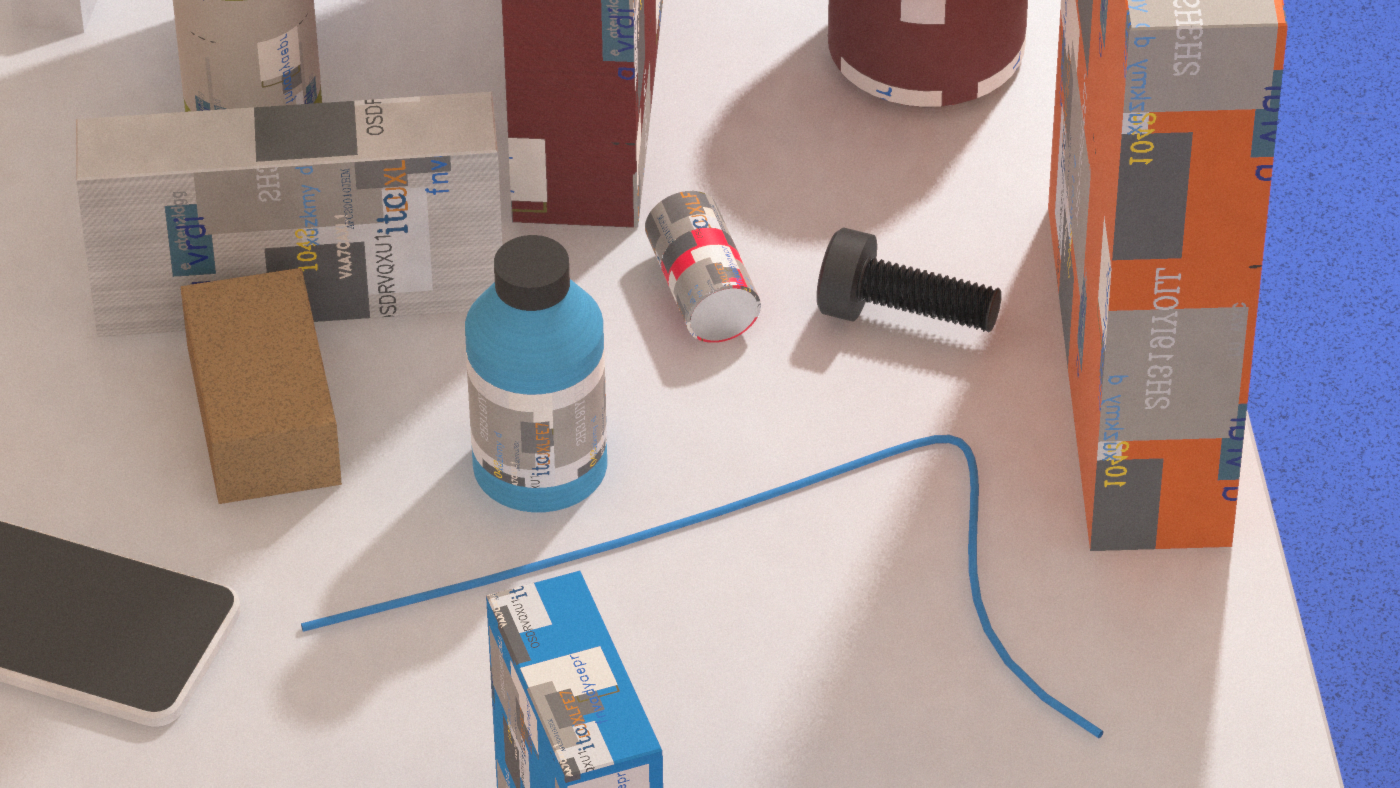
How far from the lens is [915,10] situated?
2.14m

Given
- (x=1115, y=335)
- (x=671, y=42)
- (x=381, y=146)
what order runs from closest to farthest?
1. (x=1115, y=335)
2. (x=381, y=146)
3. (x=671, y=42)

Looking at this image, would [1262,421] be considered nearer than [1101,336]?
No

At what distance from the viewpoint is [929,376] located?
2.07 metres

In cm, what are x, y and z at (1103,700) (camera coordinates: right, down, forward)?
(16.0, 12.1, 194.8)

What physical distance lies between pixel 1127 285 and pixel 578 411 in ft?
0.78

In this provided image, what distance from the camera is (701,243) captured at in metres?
2.08

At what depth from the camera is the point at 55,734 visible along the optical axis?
6.363ft

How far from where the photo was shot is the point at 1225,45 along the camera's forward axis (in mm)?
1806

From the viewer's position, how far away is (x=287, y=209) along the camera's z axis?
6.719ft

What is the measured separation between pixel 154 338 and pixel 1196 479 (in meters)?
0.45

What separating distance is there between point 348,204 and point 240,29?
3.70 inches

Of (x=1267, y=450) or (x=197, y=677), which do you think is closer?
(x=197, y=677)

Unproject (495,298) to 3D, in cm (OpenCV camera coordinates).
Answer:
(-8.2, -3.8, 196.4)

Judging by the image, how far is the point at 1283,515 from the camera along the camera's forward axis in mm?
2832

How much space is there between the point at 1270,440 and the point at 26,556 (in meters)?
1.07

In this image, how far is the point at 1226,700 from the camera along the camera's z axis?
1.95 metres
